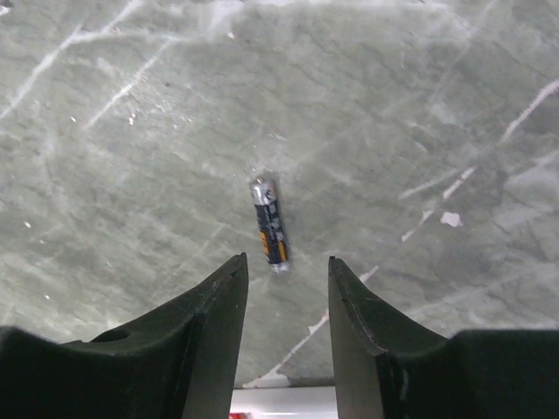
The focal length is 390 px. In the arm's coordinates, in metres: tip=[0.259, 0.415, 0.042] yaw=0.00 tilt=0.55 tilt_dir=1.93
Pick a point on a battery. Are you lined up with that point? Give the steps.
Battery: pixel (261, 185)
Going straight down, the gripper lands at: (302, 234)
Gap right in the image ~ -0.015 m
Gap up in the image ~ 0.024 m
Image right, in the arm's axes = (cos(yaw), sin(yaw)) = (cos(0.00), sin(0.00)) = (1.000, 0.000)
Image up, in the arm's axes = (-sin(yaw), cos(yaw)) = (0.000, 1.000)
Move = gap right * image right + gap up * image up = -0.015 * (1.000, 0.000) + 0.024 * (0.000, 1.000) = (-0.015, 0.024) m
Target = tip + move = (0.259, 0.415) + (-0.015, 0.024) = (0.244, 0.439) m
Distance to move = sqrt((-0.015)**2 + 0.024**2) = 0.028 m
Lined up (within 0.02 m)? 0.028 >= 0.02, so no
